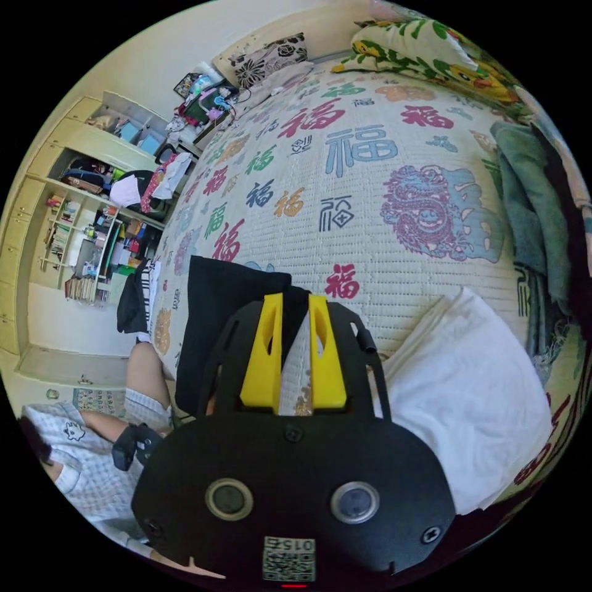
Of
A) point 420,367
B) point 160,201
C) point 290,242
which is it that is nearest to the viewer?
point 420,367

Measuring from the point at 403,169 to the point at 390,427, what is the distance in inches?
11.01

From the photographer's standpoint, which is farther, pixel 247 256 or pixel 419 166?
pixel 247 256

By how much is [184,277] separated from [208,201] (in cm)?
23.9

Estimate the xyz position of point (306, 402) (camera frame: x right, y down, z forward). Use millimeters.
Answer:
(11, 123, 190)

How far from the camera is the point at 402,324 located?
0.509 ft

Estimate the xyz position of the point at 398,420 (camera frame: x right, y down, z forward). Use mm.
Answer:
(69, 81, 89)

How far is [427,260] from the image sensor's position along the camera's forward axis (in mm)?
150

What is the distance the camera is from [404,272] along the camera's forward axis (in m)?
0.161

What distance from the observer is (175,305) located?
16.48 inches

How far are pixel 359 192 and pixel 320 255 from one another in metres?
0.104

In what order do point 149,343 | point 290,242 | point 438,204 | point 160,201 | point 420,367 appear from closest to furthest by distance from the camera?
point 420,367 → point 438,204 → point 290,242 → point 149,343 → point 160,201

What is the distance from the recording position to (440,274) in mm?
141

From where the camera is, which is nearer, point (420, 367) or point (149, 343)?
point (420, 367)

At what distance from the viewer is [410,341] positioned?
12.7 centimetres

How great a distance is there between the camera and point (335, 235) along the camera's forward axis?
0.676 feet

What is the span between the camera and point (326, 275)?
206 millimetres

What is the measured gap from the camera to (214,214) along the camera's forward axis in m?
0.382

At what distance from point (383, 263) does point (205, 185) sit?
62.3 cm

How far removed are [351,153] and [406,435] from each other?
0.334 metres

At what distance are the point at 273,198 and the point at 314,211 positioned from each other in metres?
0.098

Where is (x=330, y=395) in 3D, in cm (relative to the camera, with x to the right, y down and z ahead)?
(1.3, 3.6, 6.0)

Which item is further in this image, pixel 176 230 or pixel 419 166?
pixel 176 230
